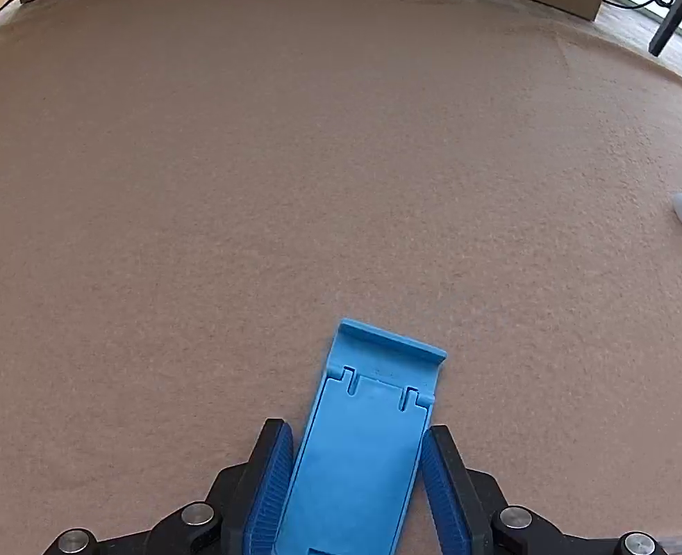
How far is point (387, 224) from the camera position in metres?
0.162

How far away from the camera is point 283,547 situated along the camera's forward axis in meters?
0.104

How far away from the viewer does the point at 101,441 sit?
11.5cm

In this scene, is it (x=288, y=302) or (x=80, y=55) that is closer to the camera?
(x=288, y=302)

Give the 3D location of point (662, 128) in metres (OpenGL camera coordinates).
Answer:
(0.231, 0.117, -0.234)

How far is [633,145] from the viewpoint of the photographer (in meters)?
0.214

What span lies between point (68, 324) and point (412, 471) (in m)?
0.128

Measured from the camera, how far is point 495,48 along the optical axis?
0.787 feet

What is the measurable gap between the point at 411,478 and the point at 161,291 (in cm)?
10.3

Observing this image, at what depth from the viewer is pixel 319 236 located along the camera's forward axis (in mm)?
157

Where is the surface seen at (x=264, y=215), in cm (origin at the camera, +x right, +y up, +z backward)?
(-2.9, 2.3, -15.9)

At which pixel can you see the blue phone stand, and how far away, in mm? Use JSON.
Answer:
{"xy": [358, 460], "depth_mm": 114}

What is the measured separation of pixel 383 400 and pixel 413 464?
0.85 inches

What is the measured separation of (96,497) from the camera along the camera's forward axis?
106 millimetres

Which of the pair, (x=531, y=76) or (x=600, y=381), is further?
(x=531, y=76)

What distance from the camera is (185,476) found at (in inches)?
4.47

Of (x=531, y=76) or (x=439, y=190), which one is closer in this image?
(x=439, y=190)

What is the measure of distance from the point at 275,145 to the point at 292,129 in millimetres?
12
